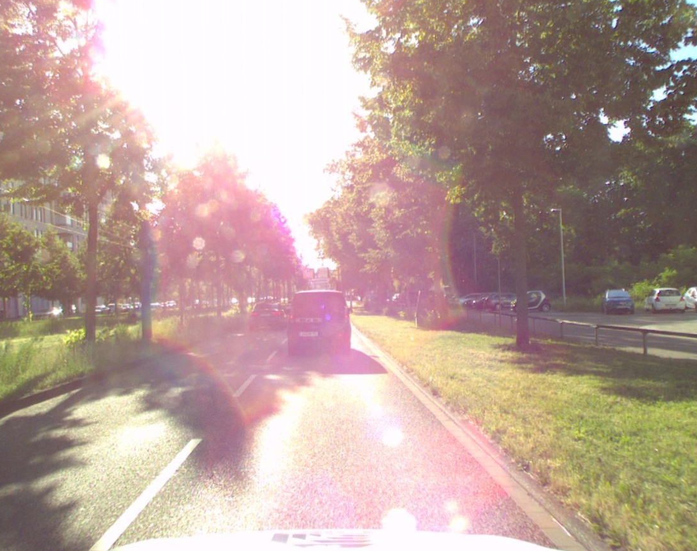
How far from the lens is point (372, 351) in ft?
59.7

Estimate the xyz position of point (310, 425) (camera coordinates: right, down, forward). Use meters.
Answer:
(-0.48, 1.81, 7.46)

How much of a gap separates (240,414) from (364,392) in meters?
2.57

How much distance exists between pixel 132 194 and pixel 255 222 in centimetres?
1692

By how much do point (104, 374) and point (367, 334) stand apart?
1447cm

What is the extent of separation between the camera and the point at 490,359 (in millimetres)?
14286

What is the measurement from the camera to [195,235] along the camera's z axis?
2454cm

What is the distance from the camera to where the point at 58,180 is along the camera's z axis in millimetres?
15170

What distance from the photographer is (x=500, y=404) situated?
7.97 meters

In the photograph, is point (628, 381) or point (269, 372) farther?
point (269, 372)

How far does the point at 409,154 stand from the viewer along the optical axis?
12.7m

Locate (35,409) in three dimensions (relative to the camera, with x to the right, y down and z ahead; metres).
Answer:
(-4.65, 1.96, 8.83)

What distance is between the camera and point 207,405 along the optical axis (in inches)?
353

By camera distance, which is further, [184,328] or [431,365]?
[184,328]

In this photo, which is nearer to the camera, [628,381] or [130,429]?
[130,429]

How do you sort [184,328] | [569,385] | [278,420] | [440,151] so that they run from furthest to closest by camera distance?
[184,328] > [440,151] > [569,385] > [278,420]

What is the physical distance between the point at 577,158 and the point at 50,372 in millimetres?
11652

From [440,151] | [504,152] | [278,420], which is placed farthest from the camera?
[504,152]

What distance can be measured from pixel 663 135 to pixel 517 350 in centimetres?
589

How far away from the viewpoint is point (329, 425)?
7.46 metres

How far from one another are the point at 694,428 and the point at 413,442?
113 inches

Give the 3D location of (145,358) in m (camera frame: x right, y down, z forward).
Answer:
(-5.15, 2.08, 15.23)

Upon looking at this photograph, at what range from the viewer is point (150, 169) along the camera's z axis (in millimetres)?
17805
